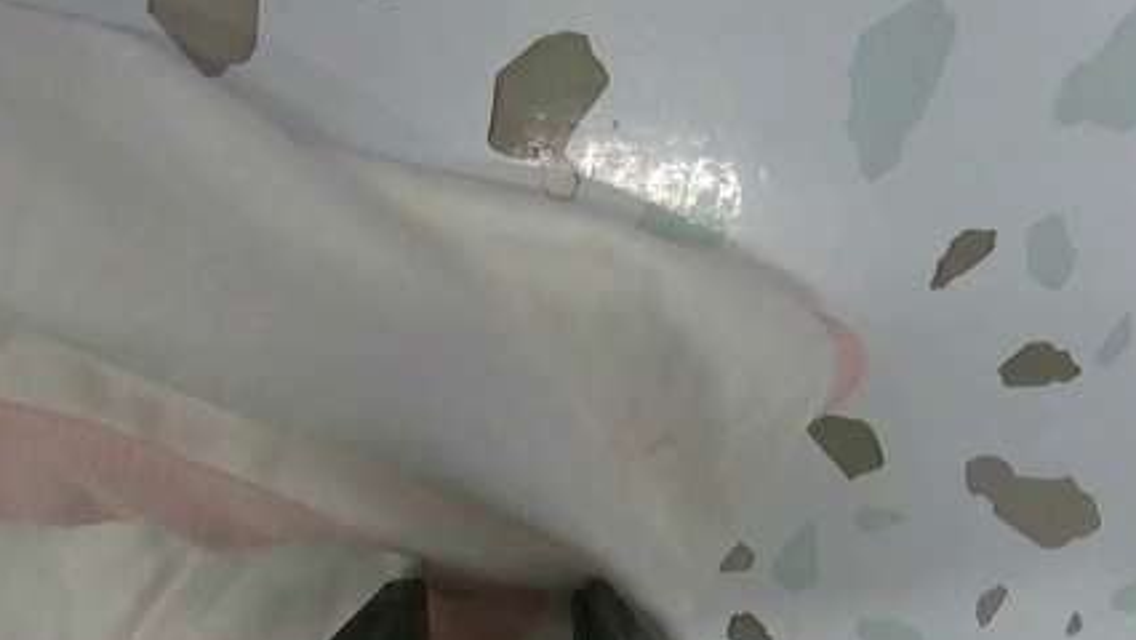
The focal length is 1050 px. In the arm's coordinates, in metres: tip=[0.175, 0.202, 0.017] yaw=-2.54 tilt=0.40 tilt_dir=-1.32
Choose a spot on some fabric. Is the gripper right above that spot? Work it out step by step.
Fabric: pixel (54, 388)
Where the gripper would land: (495, 599)
Gap right in the image ~ -0.053 m
Gap up in the image ~ 0.038 m
Image right, in the arm's axes = (cos(yaw), sin(yaw)) = (cos(-2.54), sin(-2.54)) = (-0.824, -0.566)
Image up, in the arm's axes = (-sin(yaw), cos(yaw)) = (0.566, -0.824)
Move = gap right * image right + gap up * image up = -0.053 * (-0.824, -0.566) + 0.038 * (0.566, -0.824) = (0.065, -0.001) m
Goal = tip + move = (0.175, 0.202) + (0.065, -0.001) = (0.240, 0.201) m
Length of the move = sqrt(0.065**2 + (-0.001)**2) = 0.065 m
Lined up (within 0.02 m)? 0.065 >= 0.02, so no
